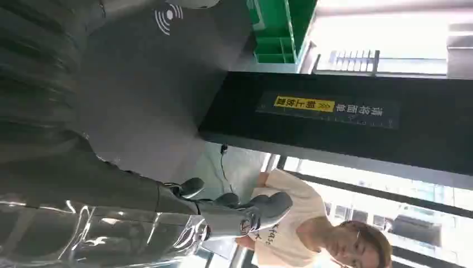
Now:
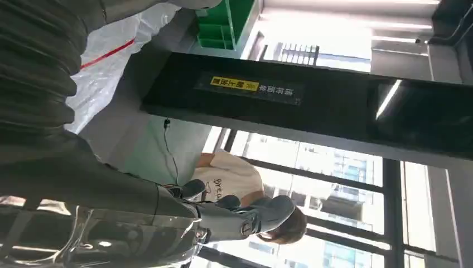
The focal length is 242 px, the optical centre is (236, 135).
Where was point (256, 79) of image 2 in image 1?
[331, 97]
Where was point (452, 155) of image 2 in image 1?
out of view
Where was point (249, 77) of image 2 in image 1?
[321, 95]
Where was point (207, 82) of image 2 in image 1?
[271, 103]
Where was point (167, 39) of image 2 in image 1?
[222, 58]
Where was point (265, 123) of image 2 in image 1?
[348, 153]
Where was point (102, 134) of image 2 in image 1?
[157, 167]
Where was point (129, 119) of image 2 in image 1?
[185, 148]
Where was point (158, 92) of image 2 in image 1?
[215, 117]
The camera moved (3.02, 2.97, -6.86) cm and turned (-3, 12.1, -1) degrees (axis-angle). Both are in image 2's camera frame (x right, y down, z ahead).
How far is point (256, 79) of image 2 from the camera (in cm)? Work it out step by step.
Same point in image 1: (331, 97)
Lens distortion: small
With the camera's turn undone = (331, 97) rotated by (3, -12.1, 1) degrees = (277, 88)
Disparity in x = 277 - 256 = 21 px
Pixels from centre = 277 - 236 = 41 px
Depth = (focal length * move right - pixels from centre * move ahead) / disparity = (242 * 3.02 - 41 * (-6.86)) / 21 = (730.84 - (-281.26)) / 21 = 1012.1 / 21 = 48.2 cm
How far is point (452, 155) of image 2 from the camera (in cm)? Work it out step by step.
Same point in image 1: out of view, so can't triangulate
Depth: about 34.8 cm
